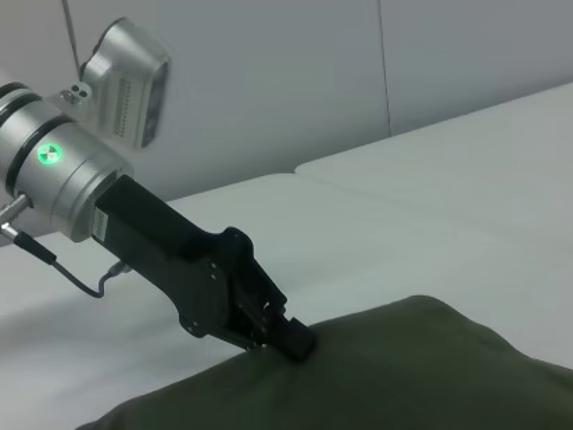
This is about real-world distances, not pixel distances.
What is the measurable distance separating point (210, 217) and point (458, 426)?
0.498 meters

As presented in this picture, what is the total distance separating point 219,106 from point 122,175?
0.502 metres

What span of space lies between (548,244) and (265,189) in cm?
36.8

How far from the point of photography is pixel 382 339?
528mm

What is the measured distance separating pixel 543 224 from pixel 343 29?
457 mm

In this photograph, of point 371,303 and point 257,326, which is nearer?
point 257,326

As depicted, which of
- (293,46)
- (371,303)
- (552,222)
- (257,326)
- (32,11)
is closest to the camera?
(257,326)

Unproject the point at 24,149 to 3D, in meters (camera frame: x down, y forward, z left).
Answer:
(-0.040, 0.509, 0.160)

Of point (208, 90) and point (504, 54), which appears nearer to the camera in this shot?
point (208, 90)

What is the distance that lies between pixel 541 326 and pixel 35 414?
1.050 feet

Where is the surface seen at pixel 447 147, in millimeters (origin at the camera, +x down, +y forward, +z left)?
(-80, 1013, -191)

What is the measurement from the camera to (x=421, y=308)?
56.9 centimetres

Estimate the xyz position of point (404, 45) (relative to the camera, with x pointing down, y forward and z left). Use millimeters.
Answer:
(-224, 1121, -155)

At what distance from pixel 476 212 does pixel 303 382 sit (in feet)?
1.116

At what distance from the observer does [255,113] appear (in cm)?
104.2

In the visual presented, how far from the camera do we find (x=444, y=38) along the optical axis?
45.18 inches

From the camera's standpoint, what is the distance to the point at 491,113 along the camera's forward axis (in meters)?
1.161

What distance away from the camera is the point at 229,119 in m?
1.027

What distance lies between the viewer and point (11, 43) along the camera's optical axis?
0.890m

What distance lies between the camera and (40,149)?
51.0cm

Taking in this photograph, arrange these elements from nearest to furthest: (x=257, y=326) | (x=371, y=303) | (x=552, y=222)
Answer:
(x=257, y=326) < (x=371, y=303) < (x=552, y=222)

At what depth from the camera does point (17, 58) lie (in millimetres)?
896

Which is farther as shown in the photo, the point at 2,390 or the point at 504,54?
the point at 504,54
